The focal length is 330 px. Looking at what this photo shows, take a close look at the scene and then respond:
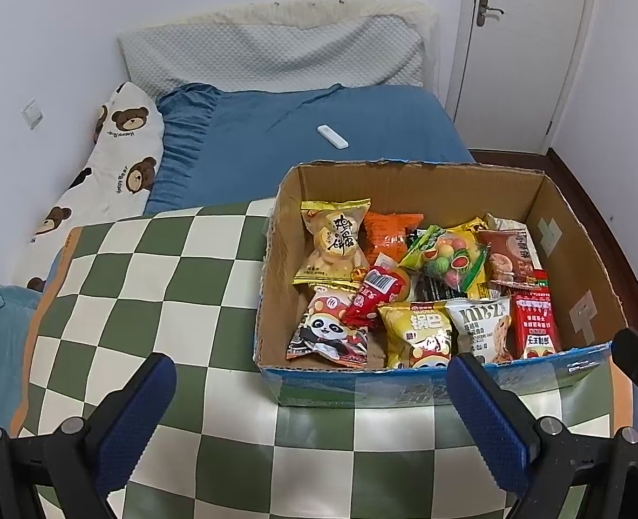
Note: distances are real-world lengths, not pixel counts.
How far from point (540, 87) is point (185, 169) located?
2009mm

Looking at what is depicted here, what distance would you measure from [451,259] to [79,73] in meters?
1.463

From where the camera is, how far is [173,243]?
1.426ft

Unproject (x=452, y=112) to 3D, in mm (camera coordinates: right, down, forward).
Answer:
(775, -846, 1682)

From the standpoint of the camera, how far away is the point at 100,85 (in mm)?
1085

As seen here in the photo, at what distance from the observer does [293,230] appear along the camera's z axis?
377mm

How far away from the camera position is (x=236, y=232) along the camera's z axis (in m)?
0.443

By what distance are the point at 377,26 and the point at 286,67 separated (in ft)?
1.538

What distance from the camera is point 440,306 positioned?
30.9 cm

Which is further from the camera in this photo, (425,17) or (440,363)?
(425,17)

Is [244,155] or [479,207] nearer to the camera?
[479,207]

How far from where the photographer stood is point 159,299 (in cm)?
38.2

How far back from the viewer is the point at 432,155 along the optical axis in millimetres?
1101

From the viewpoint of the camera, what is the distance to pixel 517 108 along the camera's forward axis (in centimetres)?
163.3

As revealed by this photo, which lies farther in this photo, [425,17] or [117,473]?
[425,17]

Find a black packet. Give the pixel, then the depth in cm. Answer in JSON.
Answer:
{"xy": [437, 292], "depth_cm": 34.1}

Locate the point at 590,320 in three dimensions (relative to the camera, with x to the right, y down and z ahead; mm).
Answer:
(289, 65, 262)

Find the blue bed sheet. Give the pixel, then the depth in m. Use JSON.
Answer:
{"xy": [253, 145], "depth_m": 1.169}

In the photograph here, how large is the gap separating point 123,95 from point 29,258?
2.593ft
